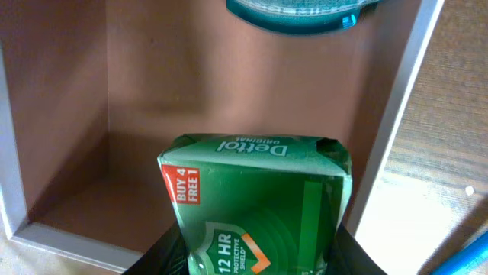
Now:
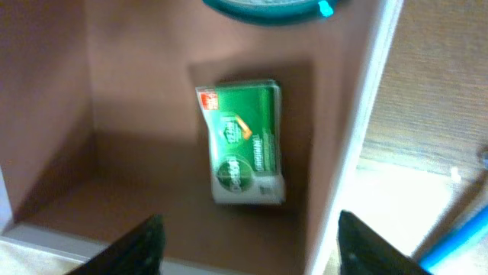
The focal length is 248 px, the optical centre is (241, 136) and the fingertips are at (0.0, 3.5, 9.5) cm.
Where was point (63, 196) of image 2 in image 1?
[73, 198]
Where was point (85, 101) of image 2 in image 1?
[100, 102]
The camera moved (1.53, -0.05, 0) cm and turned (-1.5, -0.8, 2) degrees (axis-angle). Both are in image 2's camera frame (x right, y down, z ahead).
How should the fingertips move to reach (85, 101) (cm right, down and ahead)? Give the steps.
Match in image 1: (100, 102)
Lens distortion: small
Corrected for the turn = (100, 102) rotated by (1.5, 0.8, -2) degrees = (103, 101)
Disparity in x = 103 − 85 = 18 px
Pixels from centre = 103 − 241 = -138 px
Depth = (focal length × move right − pixels from centre × move ahead) / disparity = (248 × 1.53 − (-138) × 0) / 18 = (379.44 − 0) / 18 = 379.44 / 18 = 21.1 cm
Right of the camera ≈ -13.5 cm
Down from the camera ≈ -3.0 cm
Offset = (right, down, depth) − fingertips = (-13.5, -3.0, 21.1) − (0.0, 3.5, 9.5) = (-13.5, -6.5, 11.6) cm
Is that point where the fingertips would close? no
